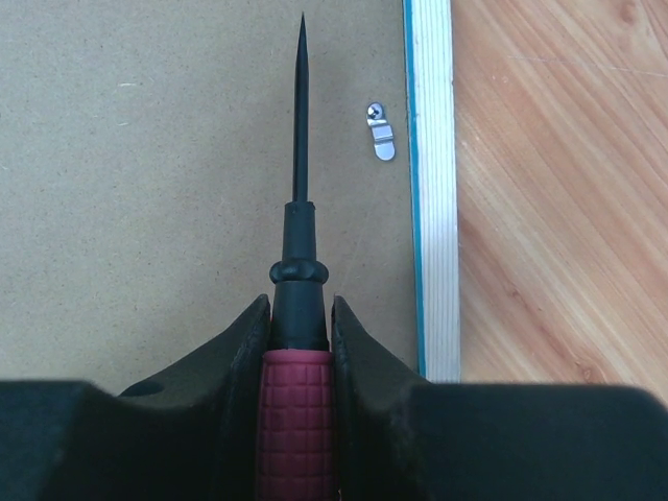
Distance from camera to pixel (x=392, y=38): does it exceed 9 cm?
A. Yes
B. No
A.
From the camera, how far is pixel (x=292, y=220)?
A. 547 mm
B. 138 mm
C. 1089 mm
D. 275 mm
B.
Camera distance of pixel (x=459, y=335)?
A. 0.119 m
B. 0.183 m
B.
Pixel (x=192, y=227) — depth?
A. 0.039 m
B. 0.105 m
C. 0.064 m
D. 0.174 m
D.
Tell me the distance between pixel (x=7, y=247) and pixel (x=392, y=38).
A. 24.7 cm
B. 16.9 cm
B.
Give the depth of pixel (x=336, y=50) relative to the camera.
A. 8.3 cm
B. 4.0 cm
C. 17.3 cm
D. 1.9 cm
C.
